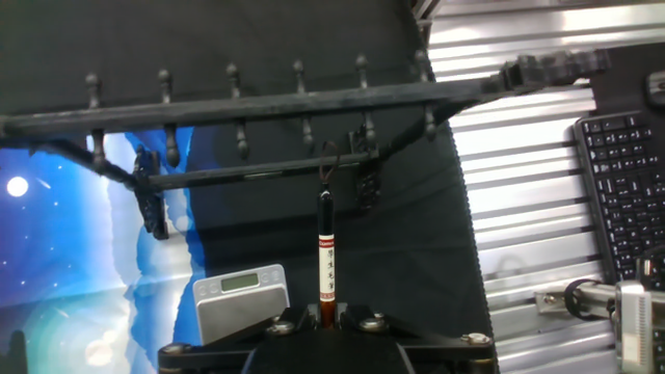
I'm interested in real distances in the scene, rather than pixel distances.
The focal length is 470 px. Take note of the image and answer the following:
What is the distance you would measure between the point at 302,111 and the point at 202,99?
1.220 feet

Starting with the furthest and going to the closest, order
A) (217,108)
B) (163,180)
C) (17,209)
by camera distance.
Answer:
(17,209) → (163,180) → (217,108)

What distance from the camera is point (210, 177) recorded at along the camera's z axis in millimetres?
453

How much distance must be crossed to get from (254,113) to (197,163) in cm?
35.4

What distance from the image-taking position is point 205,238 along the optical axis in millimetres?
565

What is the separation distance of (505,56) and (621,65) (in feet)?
0.582

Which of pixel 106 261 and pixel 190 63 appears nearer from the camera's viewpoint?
pixel 106 261

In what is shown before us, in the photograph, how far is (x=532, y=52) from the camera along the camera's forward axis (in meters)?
0.663

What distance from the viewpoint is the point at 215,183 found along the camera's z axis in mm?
490

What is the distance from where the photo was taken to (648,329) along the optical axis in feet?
1.414

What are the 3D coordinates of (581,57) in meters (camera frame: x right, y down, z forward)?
(0.128, -0.065, 0.247)

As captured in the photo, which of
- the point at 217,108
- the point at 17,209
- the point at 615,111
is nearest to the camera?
the point at 217,108

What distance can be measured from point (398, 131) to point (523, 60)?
0.375 meters

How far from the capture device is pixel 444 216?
615mm

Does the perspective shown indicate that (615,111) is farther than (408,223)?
Yes

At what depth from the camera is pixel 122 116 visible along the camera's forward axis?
0.233 m

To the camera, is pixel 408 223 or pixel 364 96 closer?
pixel 364 96

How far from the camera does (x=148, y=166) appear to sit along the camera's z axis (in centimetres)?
51.3

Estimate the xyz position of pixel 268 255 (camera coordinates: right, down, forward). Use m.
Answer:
(-0.082, 0.088, 0.574)

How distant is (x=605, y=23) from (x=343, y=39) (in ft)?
1.282

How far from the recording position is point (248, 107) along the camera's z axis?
24.4cm

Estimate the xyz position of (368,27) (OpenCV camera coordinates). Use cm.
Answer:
(4.3, -20.7, 62.9)

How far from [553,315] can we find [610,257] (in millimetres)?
108
